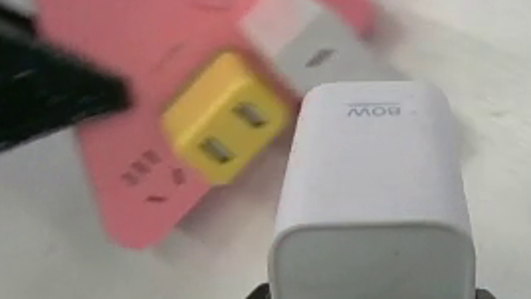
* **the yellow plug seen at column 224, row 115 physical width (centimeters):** 4
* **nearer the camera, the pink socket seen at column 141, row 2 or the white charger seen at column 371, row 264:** white charger
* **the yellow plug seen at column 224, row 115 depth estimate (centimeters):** 28
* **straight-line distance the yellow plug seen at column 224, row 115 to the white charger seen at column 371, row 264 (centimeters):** 18
